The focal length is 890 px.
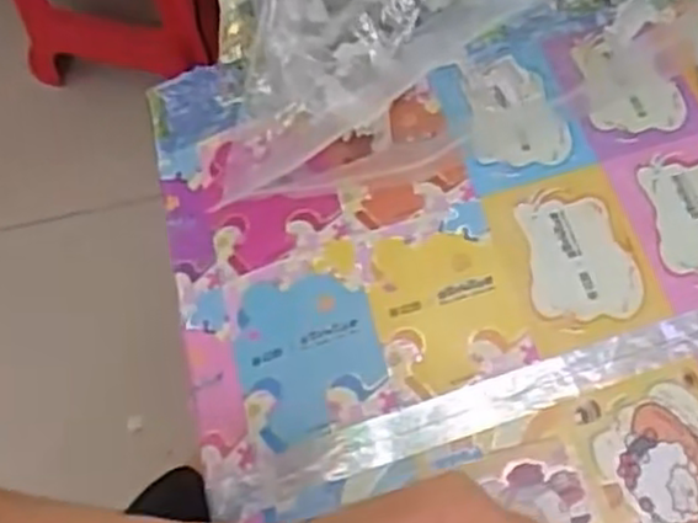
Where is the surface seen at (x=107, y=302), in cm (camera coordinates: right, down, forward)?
(-33.7, 5.3, 136.6)

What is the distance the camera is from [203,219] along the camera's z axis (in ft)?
1.56

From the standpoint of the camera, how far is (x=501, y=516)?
0.979 feet

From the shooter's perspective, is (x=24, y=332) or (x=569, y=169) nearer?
(x=569, y=169)

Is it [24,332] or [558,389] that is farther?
[24,332]

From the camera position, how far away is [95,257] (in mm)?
1360

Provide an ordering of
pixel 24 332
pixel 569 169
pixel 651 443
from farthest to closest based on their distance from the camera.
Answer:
pixel 24 332 → pixel 569 169 → pixel 651 443

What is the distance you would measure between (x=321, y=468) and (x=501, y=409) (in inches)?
3.14

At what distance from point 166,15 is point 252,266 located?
3.115 ft

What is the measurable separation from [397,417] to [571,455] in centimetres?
7.7

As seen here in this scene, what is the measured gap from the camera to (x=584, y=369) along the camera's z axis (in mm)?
393

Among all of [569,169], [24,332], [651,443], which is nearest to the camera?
[651,443]

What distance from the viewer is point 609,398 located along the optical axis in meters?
0.38

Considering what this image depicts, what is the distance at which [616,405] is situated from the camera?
1.254ft

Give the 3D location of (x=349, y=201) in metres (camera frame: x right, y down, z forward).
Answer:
(0.001, -0.031, 0.450)

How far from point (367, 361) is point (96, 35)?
1.11 meters

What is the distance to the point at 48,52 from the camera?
57.85 inches

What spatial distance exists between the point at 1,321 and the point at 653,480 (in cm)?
117.4

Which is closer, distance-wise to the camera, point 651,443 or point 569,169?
point 651,443

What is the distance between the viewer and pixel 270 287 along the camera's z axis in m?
0.44

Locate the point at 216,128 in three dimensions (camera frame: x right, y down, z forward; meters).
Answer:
(-0.070, -0.073, 0.495)

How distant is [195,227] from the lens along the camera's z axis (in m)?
0.48

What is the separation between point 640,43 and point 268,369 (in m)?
0.26
